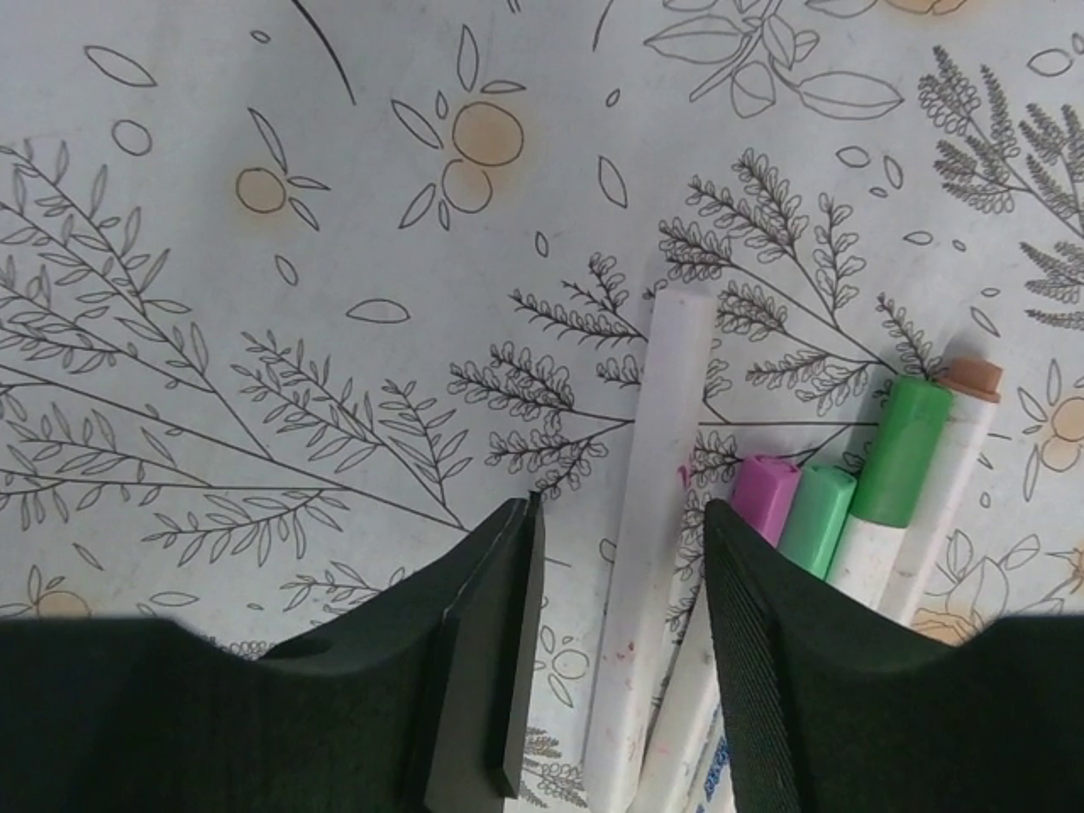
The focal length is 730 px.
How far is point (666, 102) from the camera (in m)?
0.134
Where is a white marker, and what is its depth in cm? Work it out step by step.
Position in the image: (663, 441)
Edge pixels: (615, 547), (675, 557)
Size in pixels = √((675 - 615)² + (557 - 547)²) = 61 px
Physical size ≈ 1.3 cm
Distance from the camera = focal length · physical size / size in pixels = 730 · 1.3 / 61 = 15.6 cm
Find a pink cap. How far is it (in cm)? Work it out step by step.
Position in the image: (761, 495)
Edge pixels: (734, 487), (789, 505)
Size in pixels = √((789 - 734)² + (505 - 487)²) = 58 px
Physical size ≈ 1.2 cm
Distance from the camera = focal length · physical size / size in pixels = 730 · 1.2 / 58 = 15.1 cm
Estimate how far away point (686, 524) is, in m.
0.159
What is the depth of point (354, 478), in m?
0.148
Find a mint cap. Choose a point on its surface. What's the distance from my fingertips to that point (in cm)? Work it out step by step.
Where the fingertips would meet: pixel (619, 506), depth ≈ 14.9 cm
Mint cap: pixel (818, 515), depth ≈ 15.0 cm
Ahead = object depth - fingertip depth = 15.0 - 14.9 = 0.1 cm
Right of the fingertips ≈ 4.1 cm
Down from the fingertips ≈ 0.2 cm
Total distance = √(ahead² + right² + down²) = √(0.1² + 4.1² + 0.2²) = 4.1 cm
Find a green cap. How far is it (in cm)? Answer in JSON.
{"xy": [901, 451], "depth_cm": 14.7}
